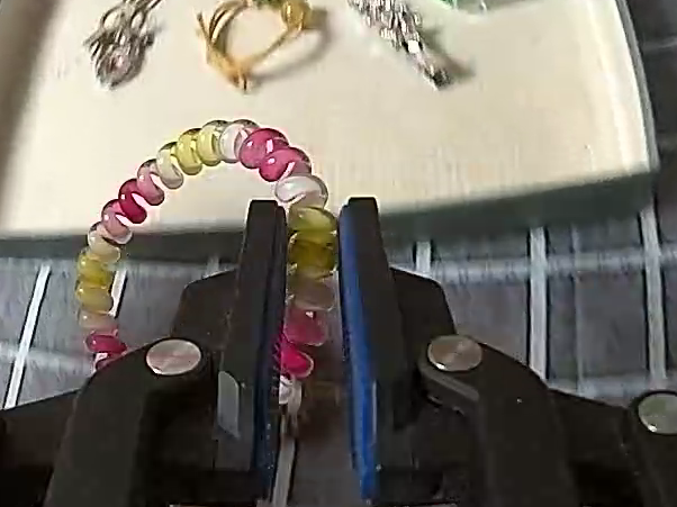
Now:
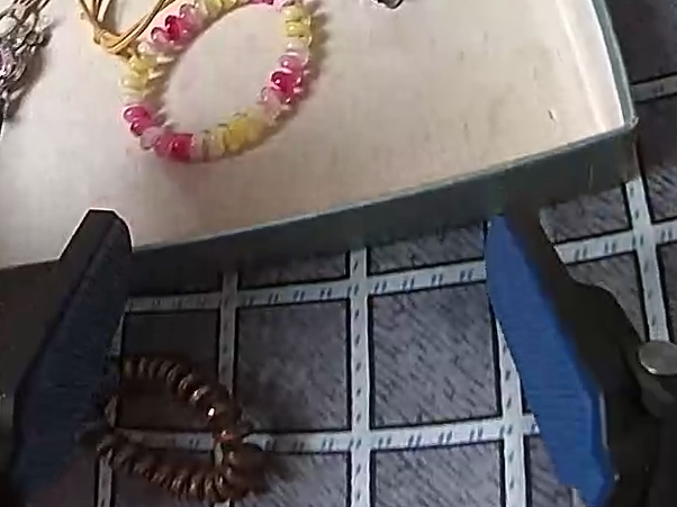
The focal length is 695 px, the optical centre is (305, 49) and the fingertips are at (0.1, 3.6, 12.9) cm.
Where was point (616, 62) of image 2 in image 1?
[647, 116]
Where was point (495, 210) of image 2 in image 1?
[535, 222]
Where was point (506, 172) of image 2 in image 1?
[547, 193]
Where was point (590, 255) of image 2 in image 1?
[610, 268]
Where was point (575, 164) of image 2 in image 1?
[603, 193]
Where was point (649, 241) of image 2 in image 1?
[656, 260]
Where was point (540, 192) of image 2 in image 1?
[573, 213]
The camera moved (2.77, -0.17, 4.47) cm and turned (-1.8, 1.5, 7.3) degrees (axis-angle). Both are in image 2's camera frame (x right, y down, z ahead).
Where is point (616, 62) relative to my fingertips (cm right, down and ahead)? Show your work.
Match in image 1: (647, 116)
Lens distortion: too large to triangulate
Depth by eye ≈ 15.5 cm
Right of the camera ≈ 7.5 cm
Down from the camera ≈ 0.3 cm
From the fingertips = (right, down, depth) − fingertips = (7.5, 0.3, 15.5) − (0.1, 3.6, 12.9) = (7.4, -3.3, 2.6) cm
Between the fingers? no
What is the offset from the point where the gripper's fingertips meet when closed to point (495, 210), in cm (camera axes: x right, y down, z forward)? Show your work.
Match in image 1: (535, 222)
Lens distortion: too large to triangulate
Depth by eye ≈ 17.2 cm
Right of the camera ≈ 4.9 cm
Down from the camera ≈ 4.2 cm
From the fingertips = (right, down, depth) − fingertips = (4.9, 4.2, 17.2) − (0.1, 3.6, 12.9) = (4.8, 0.6, 4.3) cm
Between the fingers? no
